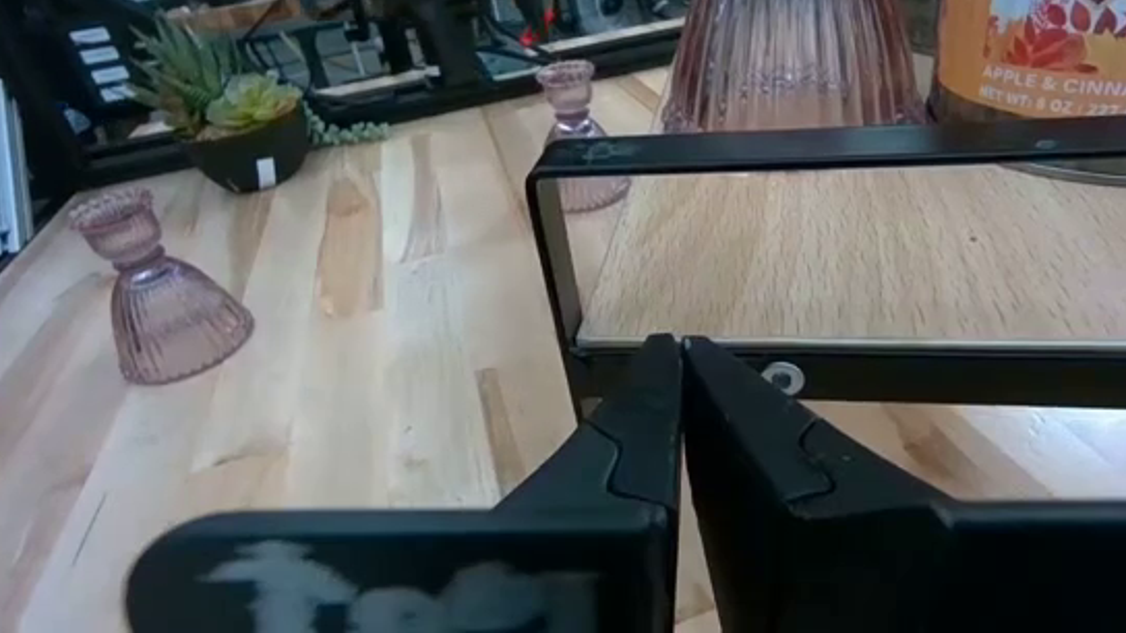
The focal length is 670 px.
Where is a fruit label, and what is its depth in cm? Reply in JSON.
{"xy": [1116, 13], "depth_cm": 12.4}
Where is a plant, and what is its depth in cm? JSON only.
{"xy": [191, 65], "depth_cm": 54.4}
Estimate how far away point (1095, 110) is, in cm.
13.3
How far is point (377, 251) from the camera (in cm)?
45.8
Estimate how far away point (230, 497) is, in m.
0.28
